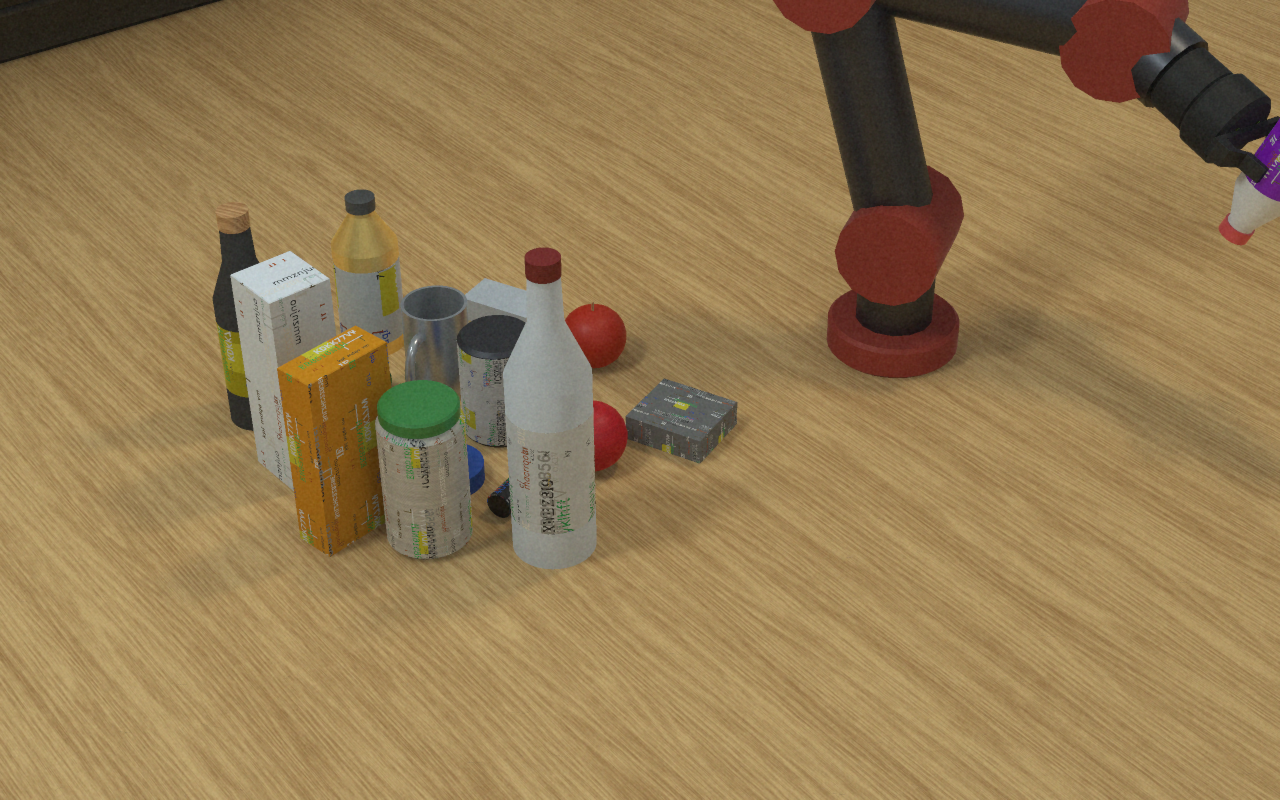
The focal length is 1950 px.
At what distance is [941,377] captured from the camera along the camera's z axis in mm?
1981

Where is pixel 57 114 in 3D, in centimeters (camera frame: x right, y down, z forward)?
(-73.9, -36.2, 247.6)

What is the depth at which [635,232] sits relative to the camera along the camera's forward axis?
87.53 inches

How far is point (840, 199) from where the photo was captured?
2282 mm

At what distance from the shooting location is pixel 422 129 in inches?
95.86

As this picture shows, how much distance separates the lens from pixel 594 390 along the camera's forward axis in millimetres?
1967

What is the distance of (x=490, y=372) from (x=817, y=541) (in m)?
0.344

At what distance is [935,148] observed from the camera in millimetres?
2383

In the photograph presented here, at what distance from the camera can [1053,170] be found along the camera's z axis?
2.335 meters

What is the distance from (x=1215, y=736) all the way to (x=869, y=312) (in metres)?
0.594

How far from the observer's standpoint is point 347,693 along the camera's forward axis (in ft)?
5.289

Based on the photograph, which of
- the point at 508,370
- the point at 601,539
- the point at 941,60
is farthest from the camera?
the point at 941,60

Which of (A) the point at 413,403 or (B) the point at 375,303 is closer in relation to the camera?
(A) the point at 413,403

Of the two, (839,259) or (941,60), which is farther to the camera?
(941,60)

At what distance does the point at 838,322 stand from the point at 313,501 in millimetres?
588

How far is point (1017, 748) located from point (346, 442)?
2.057ft

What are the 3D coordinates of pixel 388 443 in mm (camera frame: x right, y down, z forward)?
(-216, 37, 1681)
